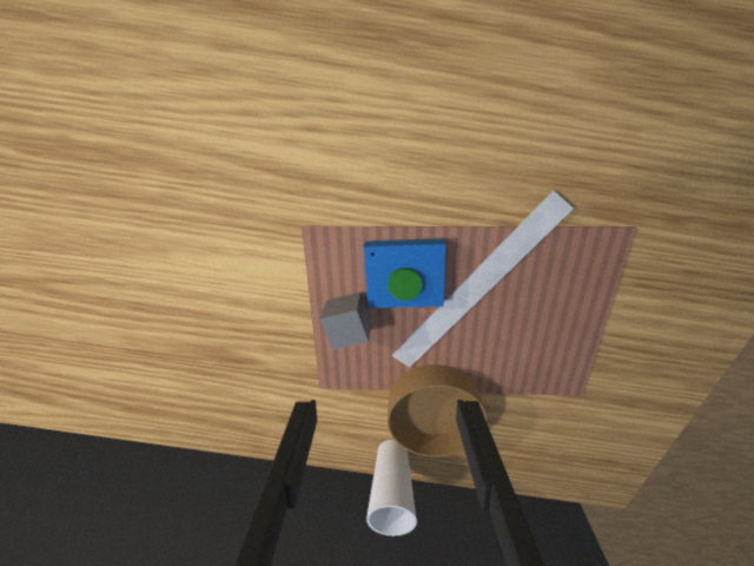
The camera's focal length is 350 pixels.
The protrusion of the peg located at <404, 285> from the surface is 0.7 cm.
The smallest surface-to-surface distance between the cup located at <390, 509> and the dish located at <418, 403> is 3.1 cm.
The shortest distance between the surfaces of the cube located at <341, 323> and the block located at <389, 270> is 0.7 cm.
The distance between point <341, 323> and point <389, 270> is 8.5 cm.
